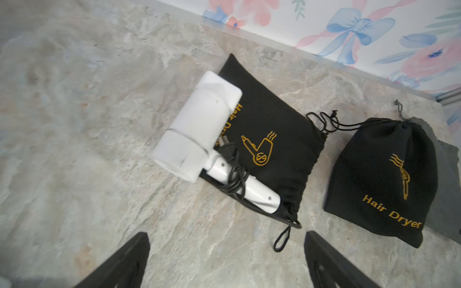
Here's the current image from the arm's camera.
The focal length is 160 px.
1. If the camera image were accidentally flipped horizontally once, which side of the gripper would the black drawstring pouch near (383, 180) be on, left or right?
left
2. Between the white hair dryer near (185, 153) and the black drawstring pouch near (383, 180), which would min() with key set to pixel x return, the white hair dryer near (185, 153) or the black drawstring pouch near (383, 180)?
the white hair dryer
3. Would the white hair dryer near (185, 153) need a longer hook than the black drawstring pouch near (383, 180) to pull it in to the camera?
no
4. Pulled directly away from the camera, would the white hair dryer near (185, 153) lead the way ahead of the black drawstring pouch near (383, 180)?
no
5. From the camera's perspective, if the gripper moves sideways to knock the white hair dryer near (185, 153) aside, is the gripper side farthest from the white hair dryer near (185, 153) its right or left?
right
